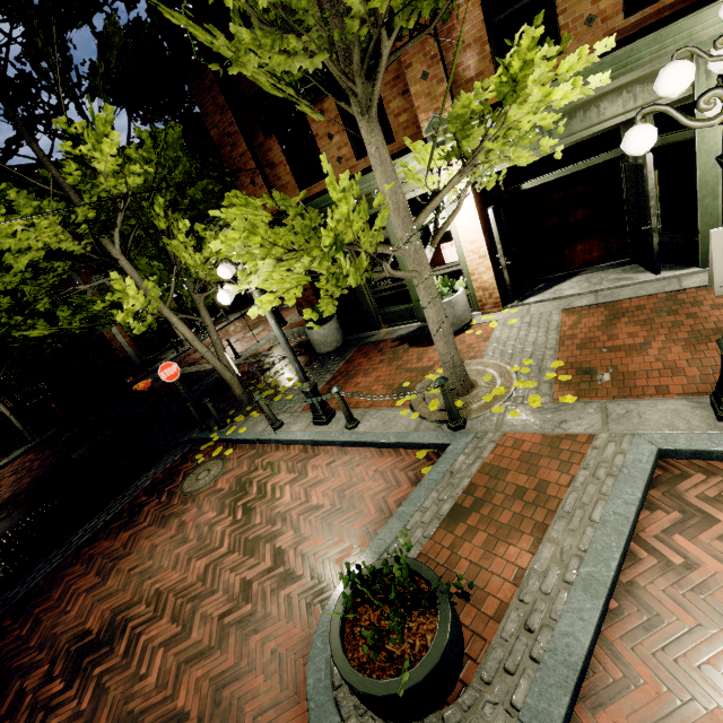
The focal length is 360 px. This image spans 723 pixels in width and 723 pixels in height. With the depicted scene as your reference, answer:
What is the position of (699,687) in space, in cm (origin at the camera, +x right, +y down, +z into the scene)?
(225, 217, 240)

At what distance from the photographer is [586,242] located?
10047 mm

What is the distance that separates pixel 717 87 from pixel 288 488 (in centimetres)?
659

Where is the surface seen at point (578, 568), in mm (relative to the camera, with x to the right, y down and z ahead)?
(1896, 1808, 3152)

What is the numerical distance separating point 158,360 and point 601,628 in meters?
23.0

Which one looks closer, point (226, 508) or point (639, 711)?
point (639, 711)

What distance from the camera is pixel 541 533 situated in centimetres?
358

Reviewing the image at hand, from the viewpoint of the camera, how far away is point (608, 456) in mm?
3996

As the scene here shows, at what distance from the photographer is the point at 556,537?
3.46 metres

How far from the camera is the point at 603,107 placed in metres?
6.01

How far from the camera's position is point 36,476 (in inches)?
465

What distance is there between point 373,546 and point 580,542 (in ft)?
6.92

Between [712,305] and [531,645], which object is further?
[712,305]

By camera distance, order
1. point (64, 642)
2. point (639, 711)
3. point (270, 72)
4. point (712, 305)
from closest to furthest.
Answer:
point (639, 711) < point (270, 72) < point (64, 642) < point (712, 305)

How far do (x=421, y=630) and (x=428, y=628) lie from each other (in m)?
0.05

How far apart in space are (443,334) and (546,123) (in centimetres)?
299

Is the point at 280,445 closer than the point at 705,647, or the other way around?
the point at 705,647

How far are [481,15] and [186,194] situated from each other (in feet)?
21.1

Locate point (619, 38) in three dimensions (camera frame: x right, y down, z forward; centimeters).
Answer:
(387, -484, 543)

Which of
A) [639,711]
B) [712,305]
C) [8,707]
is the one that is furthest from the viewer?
[712,305]

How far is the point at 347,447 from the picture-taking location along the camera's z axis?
20.8 feet

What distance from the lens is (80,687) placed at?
4258 mm

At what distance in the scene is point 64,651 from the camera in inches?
191
